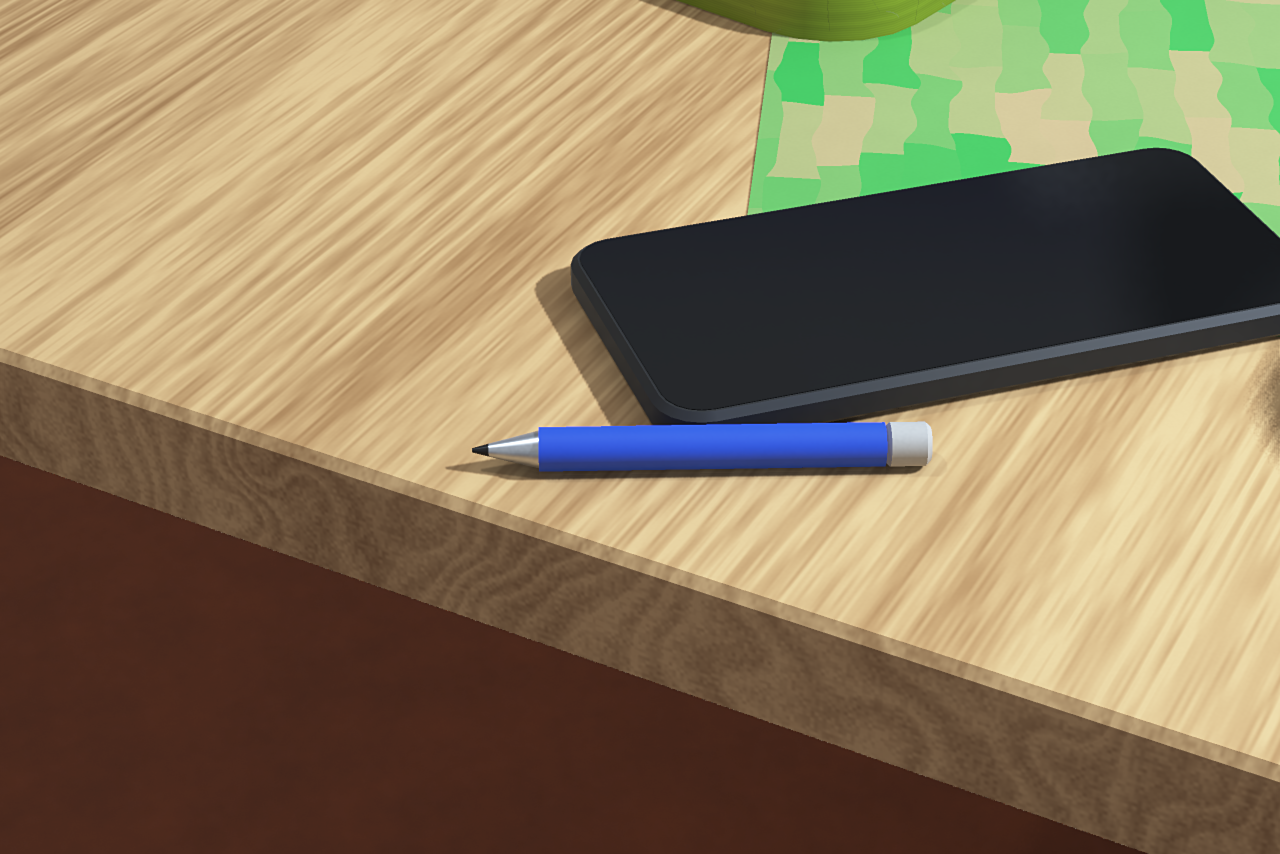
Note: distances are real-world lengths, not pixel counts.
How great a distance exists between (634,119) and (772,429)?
14.8 cm

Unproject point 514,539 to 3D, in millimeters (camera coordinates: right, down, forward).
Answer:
(-24, 22, 487)

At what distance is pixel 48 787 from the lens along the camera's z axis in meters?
1.543

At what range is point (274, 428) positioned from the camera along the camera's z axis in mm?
511

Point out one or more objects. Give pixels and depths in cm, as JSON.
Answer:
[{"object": "phone", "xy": [931, 291], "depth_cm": 53.8}]

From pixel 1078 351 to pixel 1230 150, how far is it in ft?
0.365

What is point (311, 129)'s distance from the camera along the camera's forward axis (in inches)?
24.24

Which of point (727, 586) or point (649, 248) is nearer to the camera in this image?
point (727, 586)

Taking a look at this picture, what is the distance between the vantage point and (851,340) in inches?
20.55

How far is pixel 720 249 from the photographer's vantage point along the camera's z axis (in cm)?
55.2

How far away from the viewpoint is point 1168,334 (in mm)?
527

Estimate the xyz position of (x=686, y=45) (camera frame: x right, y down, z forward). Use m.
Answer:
(0.012, -0.098, 0.654)

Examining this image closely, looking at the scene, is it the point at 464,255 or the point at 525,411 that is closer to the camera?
the point at 525,411

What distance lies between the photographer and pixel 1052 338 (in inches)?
20.58

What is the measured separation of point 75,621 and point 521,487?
1.236m

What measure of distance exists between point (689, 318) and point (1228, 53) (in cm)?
19.8

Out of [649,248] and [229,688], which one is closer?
[649,248]

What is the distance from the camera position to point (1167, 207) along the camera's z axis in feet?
1.861
